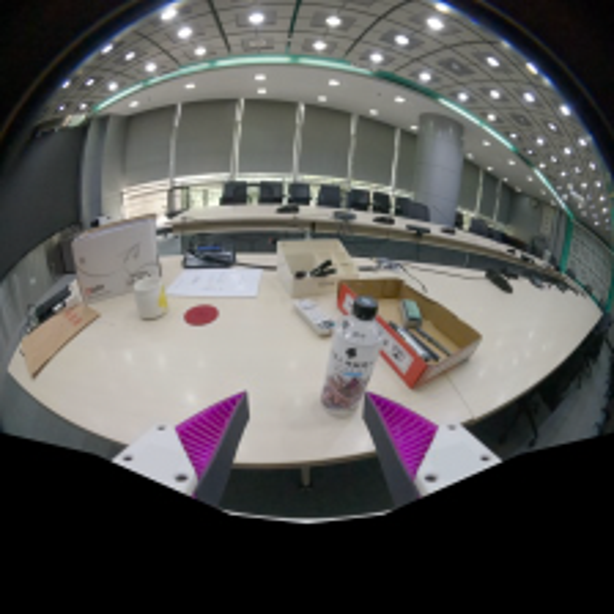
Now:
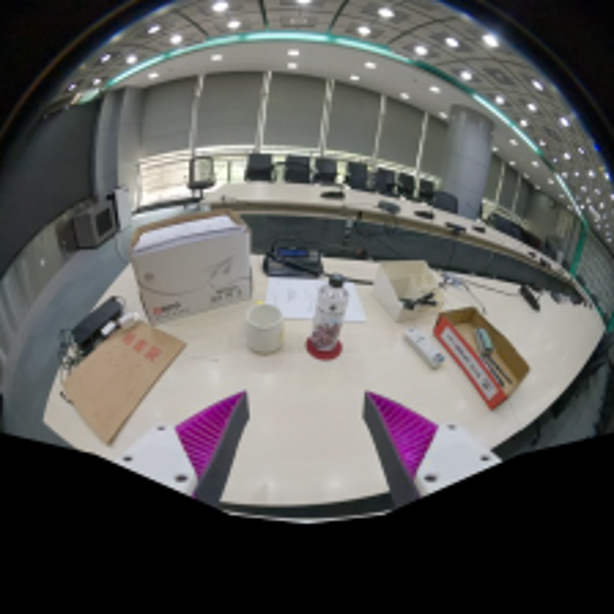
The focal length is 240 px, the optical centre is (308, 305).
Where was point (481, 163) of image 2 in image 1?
[452, 169]
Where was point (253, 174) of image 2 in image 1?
[227, 201]
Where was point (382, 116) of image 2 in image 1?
[353, 136]
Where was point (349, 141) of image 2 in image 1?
[321, 163]
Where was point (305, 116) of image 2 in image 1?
[278, 142]
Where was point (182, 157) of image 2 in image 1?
[161, 187]
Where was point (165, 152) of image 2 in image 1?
[146, 182]
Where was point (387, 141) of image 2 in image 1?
[360, 160]
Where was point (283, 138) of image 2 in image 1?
[257, 165]
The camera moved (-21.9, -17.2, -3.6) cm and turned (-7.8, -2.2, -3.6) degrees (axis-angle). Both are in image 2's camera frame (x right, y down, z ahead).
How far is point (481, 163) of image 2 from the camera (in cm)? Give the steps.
In image 1: (452, 169)
Lens distortion: too large to triangulate
Depth by eye ≈ 305.2 cm
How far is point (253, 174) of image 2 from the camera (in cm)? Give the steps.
In image 1: (227, 201)
Lens distortion: too large to triangulate
Depth by eye ≈ 426.6 cm
